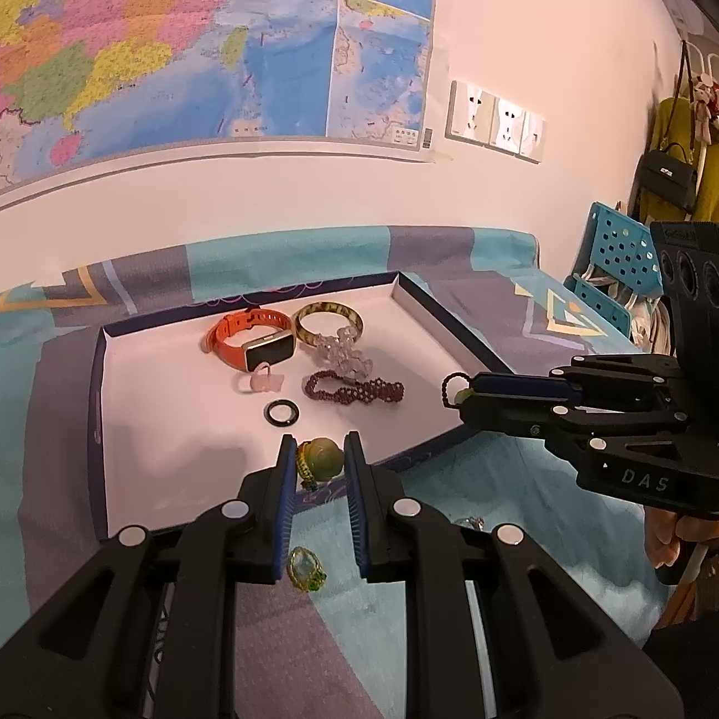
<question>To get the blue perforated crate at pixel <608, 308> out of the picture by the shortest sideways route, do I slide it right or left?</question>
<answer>right</answer>
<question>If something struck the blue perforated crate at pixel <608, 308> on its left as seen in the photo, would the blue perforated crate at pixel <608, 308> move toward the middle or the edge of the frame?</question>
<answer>the edge</answer>
